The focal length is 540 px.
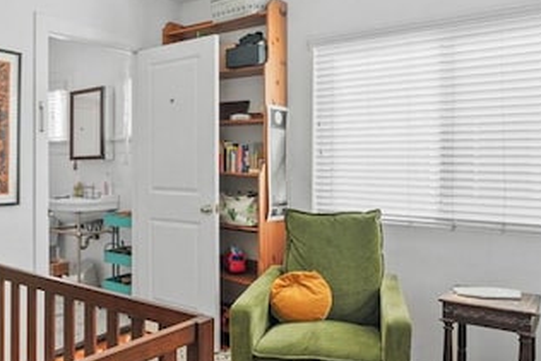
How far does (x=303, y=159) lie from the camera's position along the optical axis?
344 cm

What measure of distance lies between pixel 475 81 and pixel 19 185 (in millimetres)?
2517

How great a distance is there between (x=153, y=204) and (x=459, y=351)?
81.0 inches

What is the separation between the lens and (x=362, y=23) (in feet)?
10.4

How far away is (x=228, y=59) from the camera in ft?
11.5

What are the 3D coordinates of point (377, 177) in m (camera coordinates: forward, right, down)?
(3.17, 0.61, -0.02)

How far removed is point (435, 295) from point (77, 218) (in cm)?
305

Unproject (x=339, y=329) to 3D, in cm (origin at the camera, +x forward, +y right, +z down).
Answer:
(246, 30, 66)

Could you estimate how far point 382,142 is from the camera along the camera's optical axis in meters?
3.14

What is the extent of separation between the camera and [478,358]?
2.91 m

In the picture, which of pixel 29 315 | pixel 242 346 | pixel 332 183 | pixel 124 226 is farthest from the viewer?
pixel 124 226

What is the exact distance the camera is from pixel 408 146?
306cm

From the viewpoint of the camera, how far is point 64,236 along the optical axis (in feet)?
16.4

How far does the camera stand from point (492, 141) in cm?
281

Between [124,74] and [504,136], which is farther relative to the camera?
[124,74]

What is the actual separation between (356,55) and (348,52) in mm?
61

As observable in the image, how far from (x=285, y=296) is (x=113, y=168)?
2.71 metres

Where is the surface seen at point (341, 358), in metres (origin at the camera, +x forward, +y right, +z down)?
(2.20, 0.28, 0.71)

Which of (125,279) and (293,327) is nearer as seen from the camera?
(293,327)

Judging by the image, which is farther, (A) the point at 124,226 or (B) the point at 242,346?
(A) the point at 124,226

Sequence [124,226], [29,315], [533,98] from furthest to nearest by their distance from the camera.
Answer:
[124,226]
[533,98]
[29,315]

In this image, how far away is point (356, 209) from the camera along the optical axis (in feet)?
10.6

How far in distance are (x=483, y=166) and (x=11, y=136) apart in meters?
2.52
